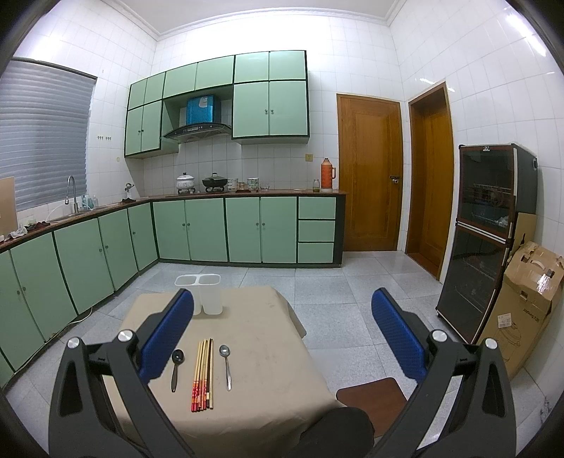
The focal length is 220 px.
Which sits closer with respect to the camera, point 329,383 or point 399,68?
point 329,383

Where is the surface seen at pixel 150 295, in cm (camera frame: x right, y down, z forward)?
(-54.8, 26.6, 74.4)

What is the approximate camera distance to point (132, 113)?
2009mm

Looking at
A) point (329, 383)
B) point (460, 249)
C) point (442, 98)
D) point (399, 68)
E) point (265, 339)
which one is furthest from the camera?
point (399, 68)

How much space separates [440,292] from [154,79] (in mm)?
3984

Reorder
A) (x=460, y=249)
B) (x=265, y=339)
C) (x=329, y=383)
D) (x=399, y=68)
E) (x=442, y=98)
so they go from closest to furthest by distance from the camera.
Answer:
(x=265, y=339) → (x=329, y=383) → (x=460, y=249) → (x=442, y=98) → (x=399, y=68)

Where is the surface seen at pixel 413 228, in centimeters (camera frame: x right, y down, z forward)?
(169.6, -3.2, 246.0)

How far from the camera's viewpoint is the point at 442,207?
6.469ft

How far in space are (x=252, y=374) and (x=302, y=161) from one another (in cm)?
241.2

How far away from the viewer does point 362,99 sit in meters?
2.24

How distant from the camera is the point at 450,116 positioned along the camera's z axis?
54.37 inches

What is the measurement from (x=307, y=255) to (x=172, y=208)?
5.144 ft

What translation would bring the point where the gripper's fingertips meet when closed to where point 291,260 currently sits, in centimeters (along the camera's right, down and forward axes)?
(8.4, 26.9, 212.7)

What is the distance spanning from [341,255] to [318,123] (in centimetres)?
158.2

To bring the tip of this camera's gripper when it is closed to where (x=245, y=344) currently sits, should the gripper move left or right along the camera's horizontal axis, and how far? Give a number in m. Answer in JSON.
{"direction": "left", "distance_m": 0.106}

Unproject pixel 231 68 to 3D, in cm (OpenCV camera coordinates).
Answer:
(-57.7, -180.4, 184.7)

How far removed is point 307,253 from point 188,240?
1.32 m

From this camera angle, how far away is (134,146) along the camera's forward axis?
212.3cm

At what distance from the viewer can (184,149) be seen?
2.54 m

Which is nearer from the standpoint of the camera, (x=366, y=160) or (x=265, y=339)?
(x=265, y=339)

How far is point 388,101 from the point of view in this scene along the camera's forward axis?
7.265ft

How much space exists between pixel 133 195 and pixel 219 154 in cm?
135.6

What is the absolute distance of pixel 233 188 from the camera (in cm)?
222.6

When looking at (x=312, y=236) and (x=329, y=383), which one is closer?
(x=329, y=383)

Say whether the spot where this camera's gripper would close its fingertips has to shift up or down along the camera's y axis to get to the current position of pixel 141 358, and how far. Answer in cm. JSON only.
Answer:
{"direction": "down", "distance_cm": 1.8}

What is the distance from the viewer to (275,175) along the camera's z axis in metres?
2.57

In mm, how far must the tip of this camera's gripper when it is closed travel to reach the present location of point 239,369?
454
